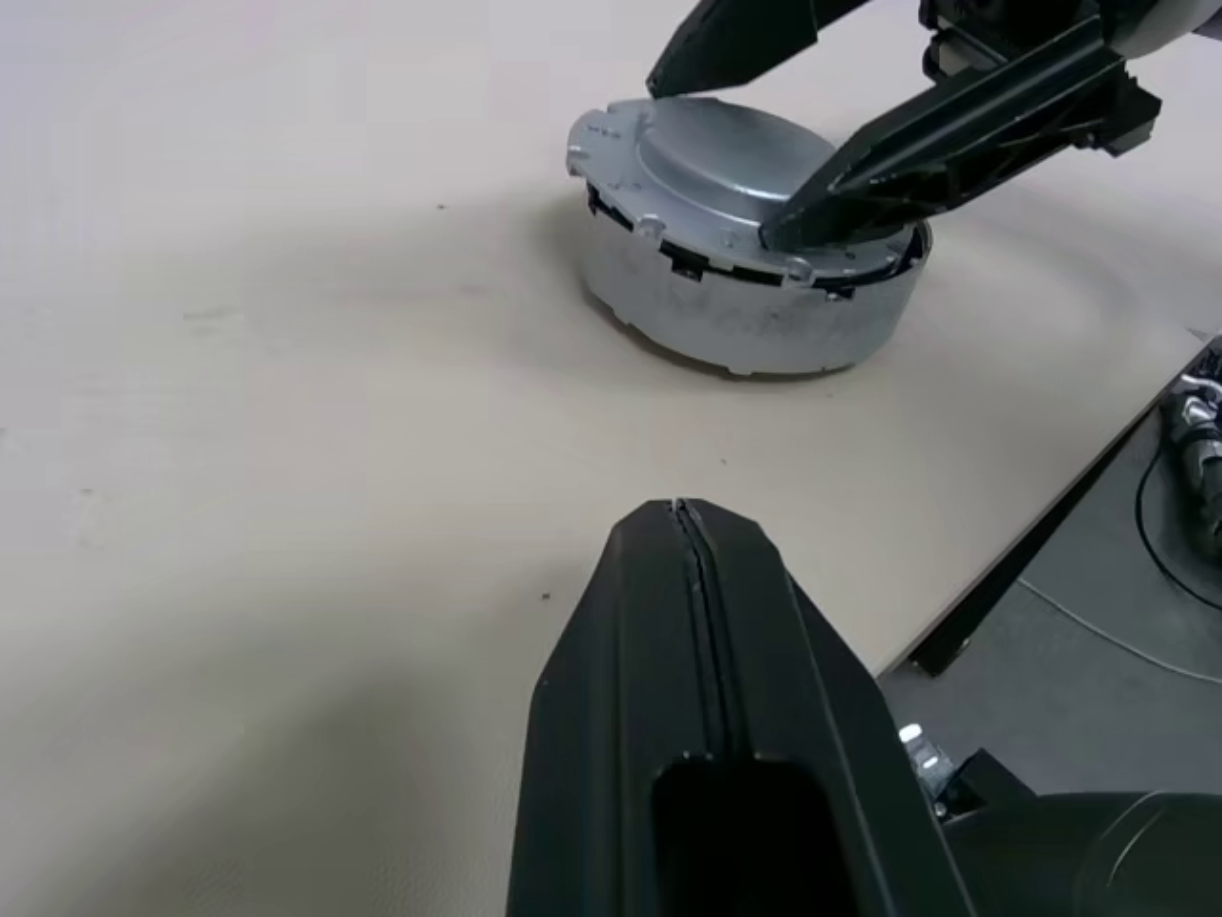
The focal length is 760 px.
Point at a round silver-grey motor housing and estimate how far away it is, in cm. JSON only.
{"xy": [684, 176], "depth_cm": 17.2}
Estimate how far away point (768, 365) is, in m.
0.180
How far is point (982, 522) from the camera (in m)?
0.161
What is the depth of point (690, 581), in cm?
7.2
